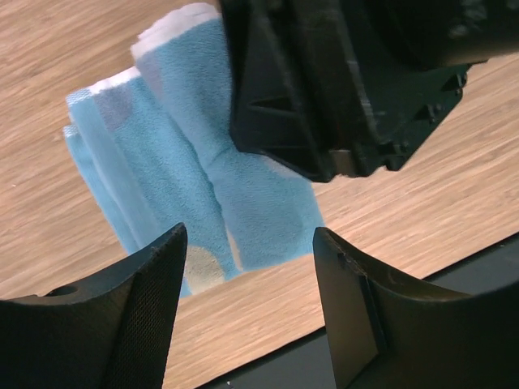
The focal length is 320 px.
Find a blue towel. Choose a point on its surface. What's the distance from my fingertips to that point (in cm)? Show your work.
Where the fingertips would meet: pixel (253, 235), depth ≈ 14.9 cm
Blue towel: pixel (159, 162), depth ≈ 18.6 cm
Ahead = object depth − fingertip depth = 18.6 − 14.9 = 3.7 cm
Right of the fingertips ≈ -5.6 cm
Down from the fingertips ≈ -3.8 cm
Straight-line distance = √(ahead² + right² + down²) = √(3.7² + (-5.6)² + (-3.8)²) = 7.7 cm
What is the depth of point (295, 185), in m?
0.187
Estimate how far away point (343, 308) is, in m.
0.103
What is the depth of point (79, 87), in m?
0.195
